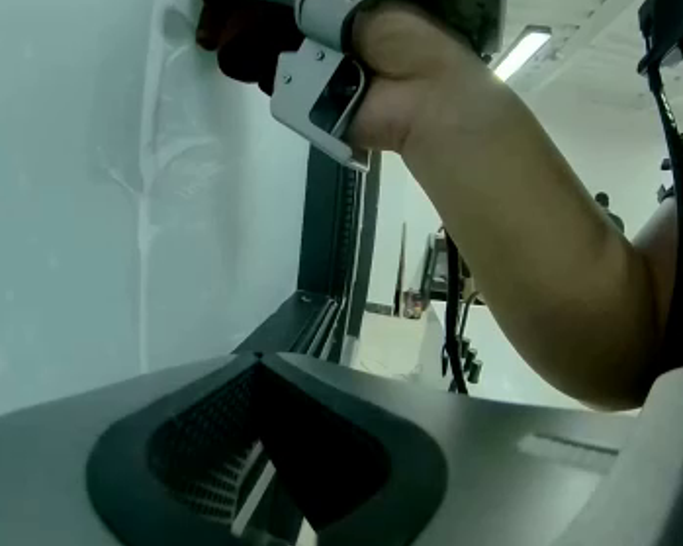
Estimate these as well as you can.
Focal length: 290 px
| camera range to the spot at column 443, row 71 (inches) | 5 |
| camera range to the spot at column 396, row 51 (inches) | 5 |
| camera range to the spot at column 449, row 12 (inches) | 5 |
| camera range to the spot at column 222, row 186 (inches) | 9 |
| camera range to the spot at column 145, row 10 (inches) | 4 |
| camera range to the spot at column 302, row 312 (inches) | 19 |
